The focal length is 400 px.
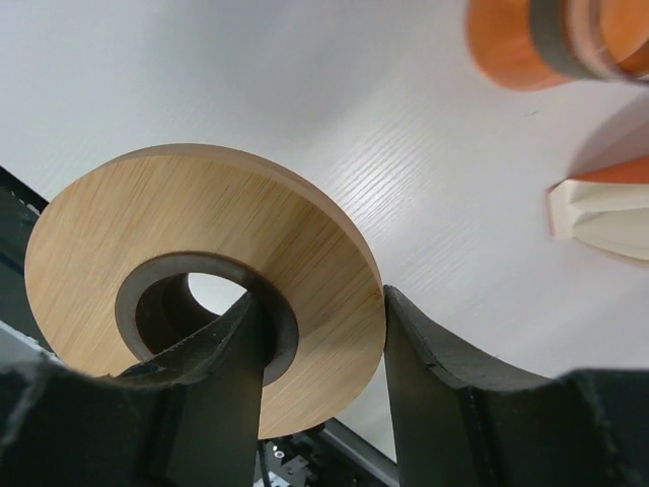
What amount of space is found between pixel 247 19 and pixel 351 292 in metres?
0.222

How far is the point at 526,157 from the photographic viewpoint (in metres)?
0.295

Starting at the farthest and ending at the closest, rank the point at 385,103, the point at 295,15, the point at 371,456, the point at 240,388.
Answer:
the point at 371,456 → the point at 385,103 → the point at 295,15 → the point at 240,388

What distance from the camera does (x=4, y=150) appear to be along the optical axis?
11.81 inches

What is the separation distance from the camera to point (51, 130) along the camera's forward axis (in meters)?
0.293

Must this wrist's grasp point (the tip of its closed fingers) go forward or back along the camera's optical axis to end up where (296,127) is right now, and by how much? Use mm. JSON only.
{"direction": "forward", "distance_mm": 140}

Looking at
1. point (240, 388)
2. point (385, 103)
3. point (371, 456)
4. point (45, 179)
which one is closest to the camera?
point (240, 388)

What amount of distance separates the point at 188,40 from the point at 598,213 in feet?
1.077

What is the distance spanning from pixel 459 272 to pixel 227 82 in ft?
0.774

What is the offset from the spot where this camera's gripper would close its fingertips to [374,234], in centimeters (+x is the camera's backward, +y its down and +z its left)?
(-17.4, -2.6, -3.8)

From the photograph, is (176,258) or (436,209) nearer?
(176,258)

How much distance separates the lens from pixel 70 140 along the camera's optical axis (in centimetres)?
29.6

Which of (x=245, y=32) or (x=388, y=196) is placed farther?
(x=388, y=196)

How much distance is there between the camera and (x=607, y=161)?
295 millimetres

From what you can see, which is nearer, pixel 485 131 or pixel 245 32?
pixel 245 32

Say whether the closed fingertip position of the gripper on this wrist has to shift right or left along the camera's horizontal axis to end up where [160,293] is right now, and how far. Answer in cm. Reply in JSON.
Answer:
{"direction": "left", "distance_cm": 5.9}

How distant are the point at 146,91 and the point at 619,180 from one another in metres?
0.337

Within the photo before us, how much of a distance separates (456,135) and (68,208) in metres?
0.254

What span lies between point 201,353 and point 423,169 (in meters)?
0.252

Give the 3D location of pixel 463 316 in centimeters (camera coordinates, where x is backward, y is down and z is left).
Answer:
(-35.6, 6.3, -12.1)

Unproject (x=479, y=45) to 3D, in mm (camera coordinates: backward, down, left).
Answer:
(-257, -131, -98)

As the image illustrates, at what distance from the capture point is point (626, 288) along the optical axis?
34.1 centimetres

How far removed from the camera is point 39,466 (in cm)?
3.5

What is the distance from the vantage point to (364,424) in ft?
1.360

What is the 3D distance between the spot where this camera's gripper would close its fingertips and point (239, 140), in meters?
0.185

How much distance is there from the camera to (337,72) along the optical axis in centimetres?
27.3

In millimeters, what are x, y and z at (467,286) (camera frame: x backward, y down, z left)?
(-343, 35, -120)
